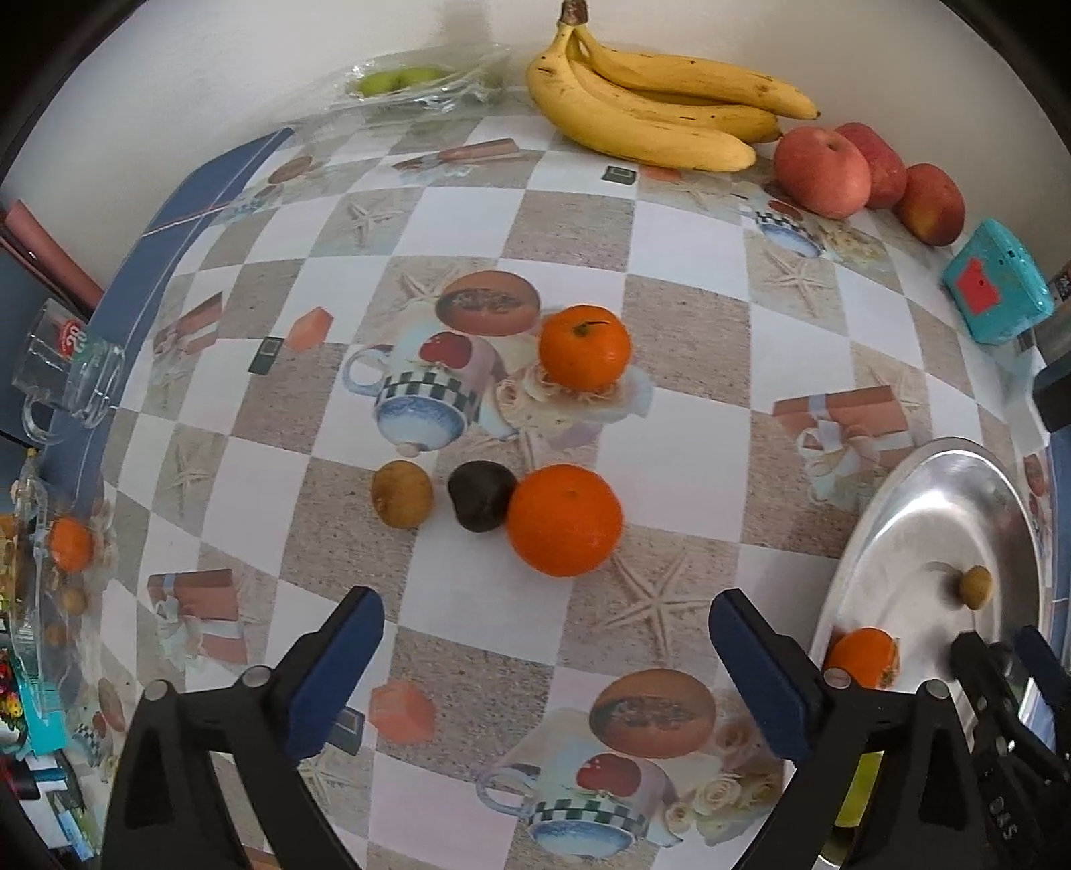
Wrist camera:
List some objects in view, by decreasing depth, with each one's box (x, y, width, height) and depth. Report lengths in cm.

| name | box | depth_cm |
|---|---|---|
| dark round fruit | [447, 460, 70, 73] | 14.9 |
| small brown round fruit | [371, 460, 63, 69] | 14.7 |
| small brown round fruit | [589, 669, 127, 89] | 14.0 |

